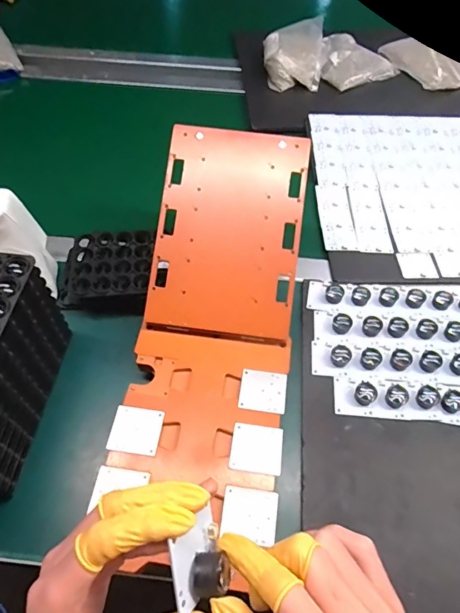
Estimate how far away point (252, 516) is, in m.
0.388
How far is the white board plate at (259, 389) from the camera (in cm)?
45.7
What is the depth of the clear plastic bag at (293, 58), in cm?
84.8
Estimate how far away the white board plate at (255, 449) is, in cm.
42.1
